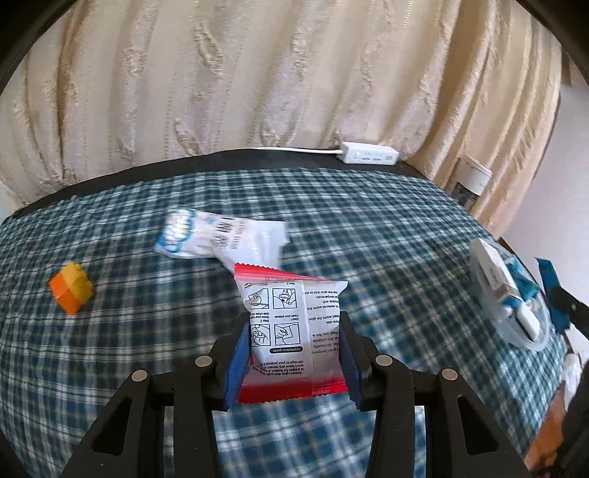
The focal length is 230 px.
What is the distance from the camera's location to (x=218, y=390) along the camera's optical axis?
0.206ft

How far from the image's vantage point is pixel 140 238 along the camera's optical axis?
226mm

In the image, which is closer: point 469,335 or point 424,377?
point 424,377

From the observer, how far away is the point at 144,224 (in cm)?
24.4

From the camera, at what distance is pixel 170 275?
0.658 feet

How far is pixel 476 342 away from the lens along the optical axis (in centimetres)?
19.4

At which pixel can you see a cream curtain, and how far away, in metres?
(257, 81), 0.310 metres

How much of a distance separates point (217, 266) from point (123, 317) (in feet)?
0.360

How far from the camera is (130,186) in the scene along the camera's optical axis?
0.299 m

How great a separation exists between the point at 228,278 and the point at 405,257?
22.1 cm

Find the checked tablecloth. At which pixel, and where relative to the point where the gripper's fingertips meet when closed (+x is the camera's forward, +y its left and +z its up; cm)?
(368, 235), offset (16.6, -9.7, 6.5)

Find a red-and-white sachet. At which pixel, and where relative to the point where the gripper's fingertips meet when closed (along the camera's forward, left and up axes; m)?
(290,331), offset (-0.026, 0.003, 0.000)

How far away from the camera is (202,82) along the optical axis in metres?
0.279

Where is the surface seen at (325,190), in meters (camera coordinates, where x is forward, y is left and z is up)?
(0.364, -0.049, 0.113)

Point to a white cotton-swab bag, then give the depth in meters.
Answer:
(220, 237), 0.187 meters

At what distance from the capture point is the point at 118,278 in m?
0.184

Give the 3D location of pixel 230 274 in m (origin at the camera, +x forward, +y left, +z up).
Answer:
(0.214, 0.064, -0.016)

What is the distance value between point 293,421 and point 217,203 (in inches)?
10.58

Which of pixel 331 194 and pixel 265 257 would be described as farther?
pixel 331 194

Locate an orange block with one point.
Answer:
(72, 292)

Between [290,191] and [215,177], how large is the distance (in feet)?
0.420

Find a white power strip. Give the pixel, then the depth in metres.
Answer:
[368,153], 0.488 metres

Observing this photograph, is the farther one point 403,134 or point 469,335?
point 403,134
